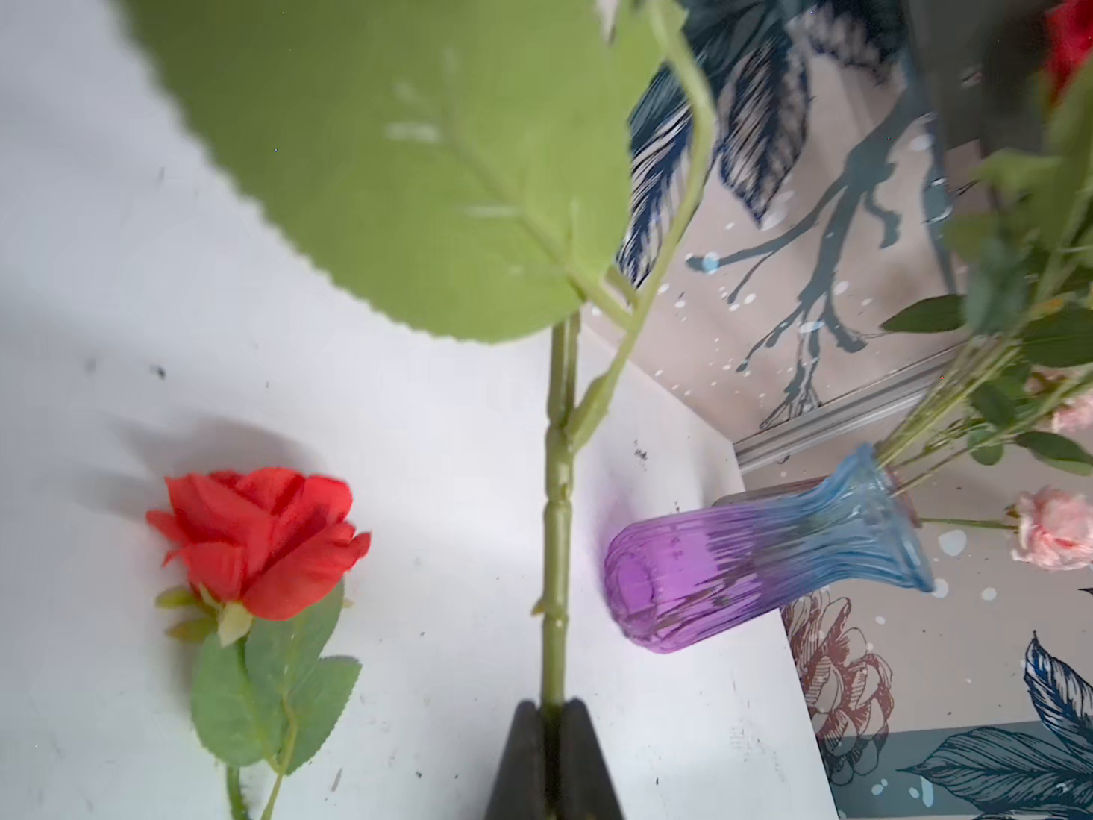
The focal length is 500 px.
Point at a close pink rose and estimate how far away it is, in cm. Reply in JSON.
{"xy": [1065, 533], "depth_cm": 45.6}
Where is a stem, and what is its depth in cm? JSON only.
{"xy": [233, 772], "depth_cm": 19.9}
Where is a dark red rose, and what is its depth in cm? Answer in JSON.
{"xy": [1089, 29], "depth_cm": 22.8}
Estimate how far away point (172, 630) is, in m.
0.202
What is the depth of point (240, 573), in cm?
19.0
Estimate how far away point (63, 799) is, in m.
0.163
